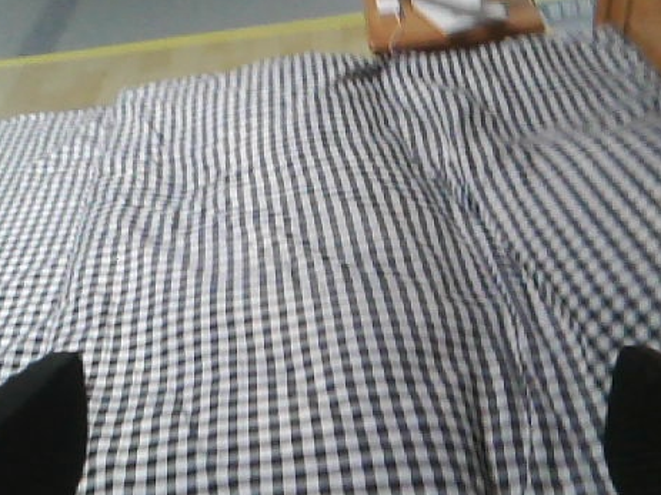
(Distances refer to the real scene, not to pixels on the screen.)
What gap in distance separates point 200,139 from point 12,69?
2.12 meters

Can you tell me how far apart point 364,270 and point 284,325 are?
128 millimetres

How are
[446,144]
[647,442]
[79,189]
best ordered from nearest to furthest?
[647,442] < [446,144] < [79,189]

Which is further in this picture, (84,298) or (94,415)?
(84,298)

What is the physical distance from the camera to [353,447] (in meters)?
0.69

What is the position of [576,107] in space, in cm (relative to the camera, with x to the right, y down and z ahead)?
(39.1, -22.3, 111.3)

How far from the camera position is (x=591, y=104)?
1111 mm

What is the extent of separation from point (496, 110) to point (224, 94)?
50.9 cm

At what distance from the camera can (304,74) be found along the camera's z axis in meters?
1.33

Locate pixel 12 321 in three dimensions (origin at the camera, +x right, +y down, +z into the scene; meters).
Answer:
(-0.450, 0.105, 1.027)

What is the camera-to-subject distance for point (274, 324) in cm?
84.1

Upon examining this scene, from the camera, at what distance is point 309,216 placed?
39.07 inches

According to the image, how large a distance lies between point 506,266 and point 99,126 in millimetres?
911

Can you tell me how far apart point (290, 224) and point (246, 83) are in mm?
468

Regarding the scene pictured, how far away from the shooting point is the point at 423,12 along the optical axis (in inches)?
66.12

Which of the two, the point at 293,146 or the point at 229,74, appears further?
the point at 229,74

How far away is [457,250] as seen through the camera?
3.168 ft

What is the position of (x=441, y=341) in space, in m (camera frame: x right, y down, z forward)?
(0.119, 0.101, 0.751)

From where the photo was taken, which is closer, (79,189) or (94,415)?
(94,415)

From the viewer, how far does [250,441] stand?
720 mm

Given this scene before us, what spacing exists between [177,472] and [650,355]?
66.0 centimetres

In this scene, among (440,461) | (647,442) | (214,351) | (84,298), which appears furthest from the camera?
(84,298)

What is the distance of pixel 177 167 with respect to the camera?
3.894ft
